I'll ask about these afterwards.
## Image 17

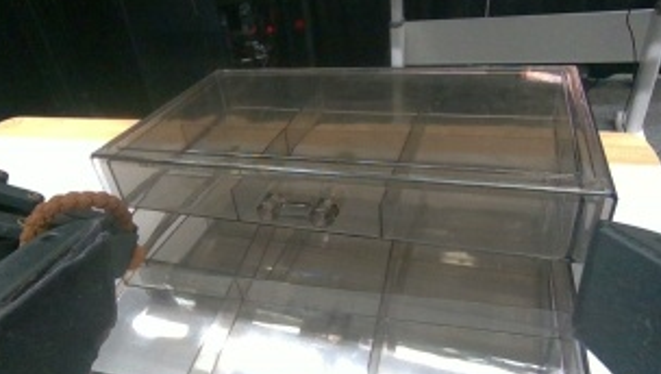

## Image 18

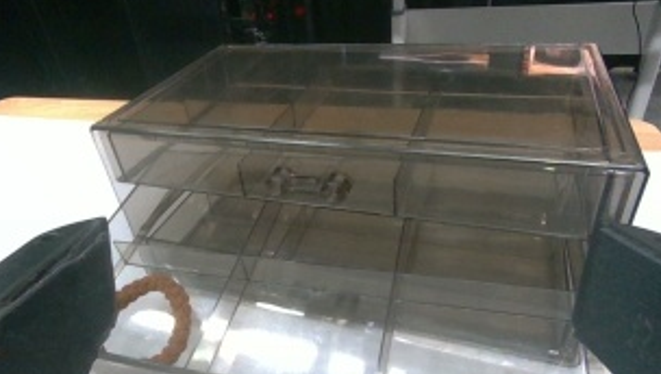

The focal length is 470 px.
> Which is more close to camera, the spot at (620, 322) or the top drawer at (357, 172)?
spot at (620, 322)
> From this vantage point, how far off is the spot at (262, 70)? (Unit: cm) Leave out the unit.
30.3
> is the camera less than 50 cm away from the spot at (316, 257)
Yes
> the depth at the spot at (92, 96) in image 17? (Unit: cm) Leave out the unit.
162.4
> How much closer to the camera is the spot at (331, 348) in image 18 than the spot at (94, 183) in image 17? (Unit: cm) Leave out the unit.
19.7
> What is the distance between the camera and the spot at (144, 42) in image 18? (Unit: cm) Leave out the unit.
144.0
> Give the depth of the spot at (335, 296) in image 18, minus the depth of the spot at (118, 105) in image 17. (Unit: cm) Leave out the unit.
-137.2
